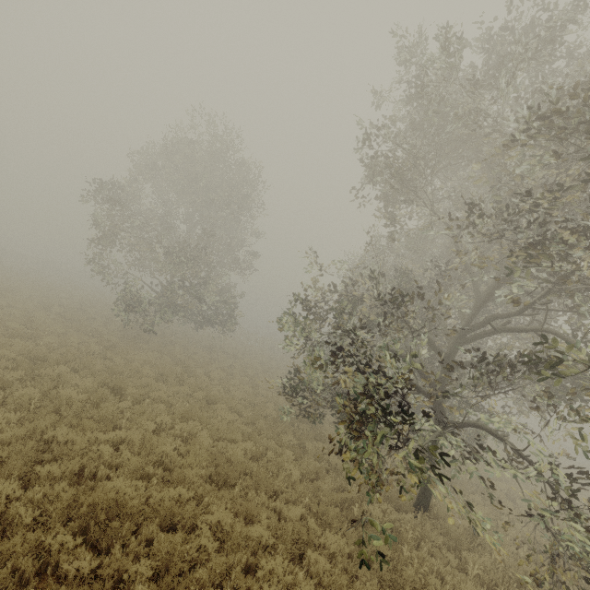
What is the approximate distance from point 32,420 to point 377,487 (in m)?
8.35

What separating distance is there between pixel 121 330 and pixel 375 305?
1759 centimetres

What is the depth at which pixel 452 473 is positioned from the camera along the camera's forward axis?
7.30 meters

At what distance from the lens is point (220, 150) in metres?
20.8

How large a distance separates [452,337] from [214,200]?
654 inches

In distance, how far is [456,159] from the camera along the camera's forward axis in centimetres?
1154

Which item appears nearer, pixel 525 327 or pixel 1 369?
pixel 525 327

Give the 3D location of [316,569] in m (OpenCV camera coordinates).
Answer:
(0.43, 5.47, 5.88)

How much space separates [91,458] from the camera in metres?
7.03

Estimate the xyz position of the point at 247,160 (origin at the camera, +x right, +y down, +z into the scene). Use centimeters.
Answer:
(-349, -985, 2167)

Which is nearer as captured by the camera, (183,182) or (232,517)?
(232,517)

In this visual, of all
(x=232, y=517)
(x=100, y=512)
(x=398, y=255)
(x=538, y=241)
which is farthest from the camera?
(x=398, y=255)

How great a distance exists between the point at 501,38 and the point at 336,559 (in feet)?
46.7

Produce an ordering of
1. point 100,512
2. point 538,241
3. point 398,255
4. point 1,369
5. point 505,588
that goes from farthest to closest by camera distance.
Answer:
point 398,255
point 1,369
point 505,588
point 538,241
point 100,512

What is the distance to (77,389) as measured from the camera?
980 cm

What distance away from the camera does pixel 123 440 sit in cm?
828

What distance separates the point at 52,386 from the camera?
9.70 m

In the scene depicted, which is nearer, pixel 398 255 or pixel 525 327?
pixel 525 327

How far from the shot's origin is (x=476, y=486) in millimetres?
14242

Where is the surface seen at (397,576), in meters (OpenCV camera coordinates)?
(2.13, 5.85, 6.12)

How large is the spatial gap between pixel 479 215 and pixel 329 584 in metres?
8.12

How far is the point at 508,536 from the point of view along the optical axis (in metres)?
9.62
